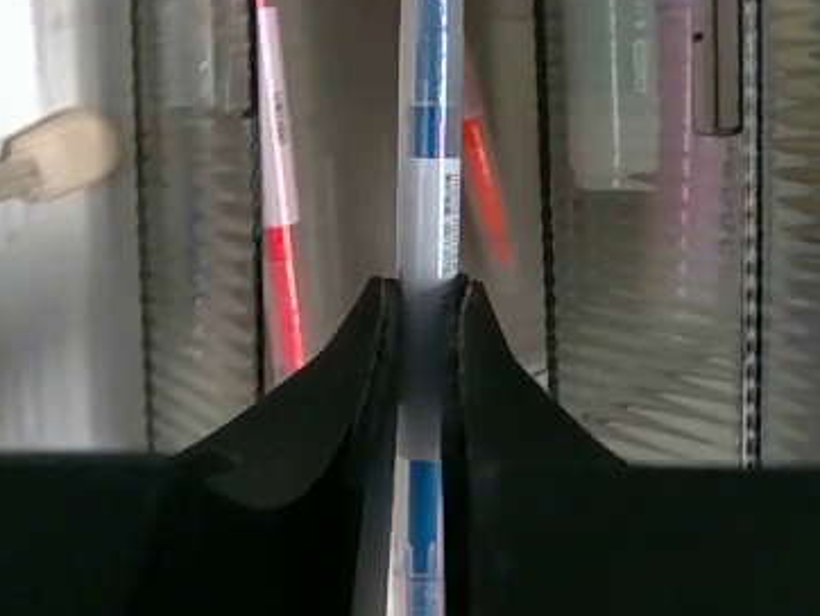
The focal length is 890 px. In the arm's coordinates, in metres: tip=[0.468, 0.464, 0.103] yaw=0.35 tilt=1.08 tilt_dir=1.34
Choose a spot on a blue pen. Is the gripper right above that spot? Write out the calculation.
Blue pen: at (431, 53)
Spot straight below the gripper: (427, 299)
Offset right in the picture ≈ -0.003 m
Offset up in the picture ≈ 0.041 m
Picture right, in the arm's axes = (cos(yaw), sin(yaw)) = (cos(0.35), sin(0.35)) = (0.939, 0.343)
Picture up, in the arm's axes = (-sin(yaw), cos(yaw)) = (-0.343, 0.939)
Move = offset right * picture right + offset up * picture up = -0.003 * (0.939, 0.343) + 0.041 * (-0.343, 0.939) = (-0.017, 0.037) m
Goal = tip + move = (0.468, 0.464) + (-0.017, 0.037) = (0.451, 0.501) m
Length of the move = sqrt((-0.017)^2 + 0.037^2) = 0.041 m
Lined up (within 0.02 m)? 0.041 >= 0.02, so no
